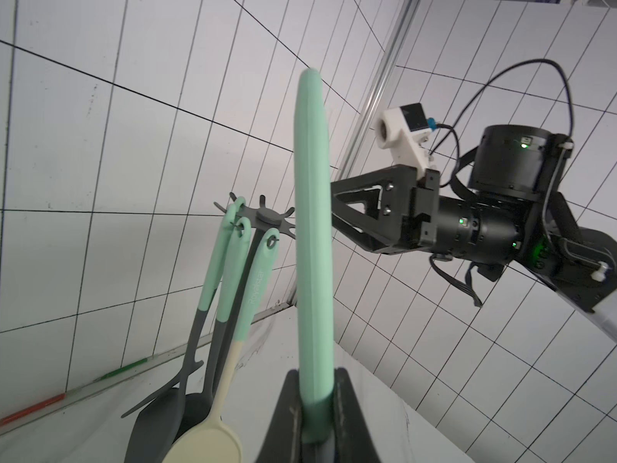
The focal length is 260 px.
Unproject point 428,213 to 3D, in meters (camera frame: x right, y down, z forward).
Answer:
(0.101, -0.014, 0.215)

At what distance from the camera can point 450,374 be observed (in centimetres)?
64.7

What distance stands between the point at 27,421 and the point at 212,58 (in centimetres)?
55.2

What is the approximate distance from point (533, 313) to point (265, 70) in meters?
0.72

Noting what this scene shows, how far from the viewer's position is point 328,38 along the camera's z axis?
1.760 feet

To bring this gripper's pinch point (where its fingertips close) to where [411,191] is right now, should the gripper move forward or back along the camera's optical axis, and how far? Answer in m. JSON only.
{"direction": "forward", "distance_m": 0.129}

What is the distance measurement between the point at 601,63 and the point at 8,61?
89.2cm

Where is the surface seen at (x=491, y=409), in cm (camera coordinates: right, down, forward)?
(43.5, 39.7, 60.1)

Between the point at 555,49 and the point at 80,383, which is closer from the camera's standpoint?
the point at 80,383

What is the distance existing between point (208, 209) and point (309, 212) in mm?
484

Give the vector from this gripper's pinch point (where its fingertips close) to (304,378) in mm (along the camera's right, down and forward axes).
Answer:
(-5, -12, -21)

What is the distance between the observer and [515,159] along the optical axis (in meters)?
0.23

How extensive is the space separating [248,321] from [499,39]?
75.3 cm

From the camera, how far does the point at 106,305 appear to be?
1.460 feet

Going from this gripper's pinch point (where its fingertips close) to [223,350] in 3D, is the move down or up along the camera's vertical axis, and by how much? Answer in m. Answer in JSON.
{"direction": "down", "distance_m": 0.066}

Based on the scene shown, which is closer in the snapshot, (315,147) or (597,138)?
(315,147)

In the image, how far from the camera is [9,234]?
1.045ft

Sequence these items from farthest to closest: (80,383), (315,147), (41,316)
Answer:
(80,383), (41,316), (315,147)

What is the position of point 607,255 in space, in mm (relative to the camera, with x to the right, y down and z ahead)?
(247, 18, 205)

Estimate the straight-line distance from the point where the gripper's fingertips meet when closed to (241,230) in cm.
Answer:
16.4

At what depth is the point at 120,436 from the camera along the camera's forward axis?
39.8 cm

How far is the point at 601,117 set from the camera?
1.584ft

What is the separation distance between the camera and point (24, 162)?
30.1cm

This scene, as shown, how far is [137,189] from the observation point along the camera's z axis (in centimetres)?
40.1

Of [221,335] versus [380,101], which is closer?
[221,335]

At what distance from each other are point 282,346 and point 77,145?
56.7 centimetres

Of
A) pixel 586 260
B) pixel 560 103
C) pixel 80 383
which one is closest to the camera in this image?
pixel 586 260
